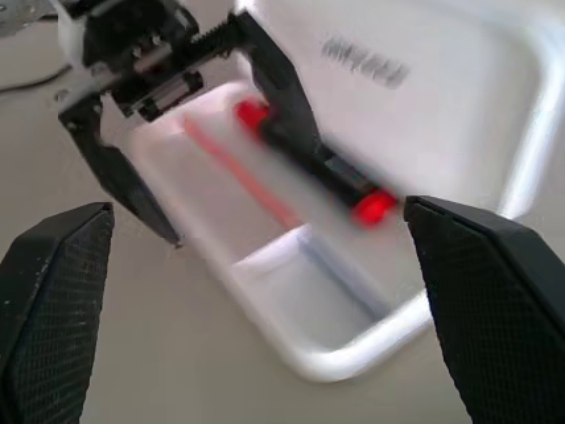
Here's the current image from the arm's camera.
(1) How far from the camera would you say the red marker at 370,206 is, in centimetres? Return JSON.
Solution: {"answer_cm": 24.8}
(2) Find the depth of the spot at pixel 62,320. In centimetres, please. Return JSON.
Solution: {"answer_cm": 7.0}
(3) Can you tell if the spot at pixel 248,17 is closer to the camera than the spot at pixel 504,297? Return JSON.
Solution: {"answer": false}
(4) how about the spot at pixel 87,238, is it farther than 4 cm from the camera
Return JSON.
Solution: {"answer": true}
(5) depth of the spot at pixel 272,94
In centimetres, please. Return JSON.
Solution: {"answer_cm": 24.7}
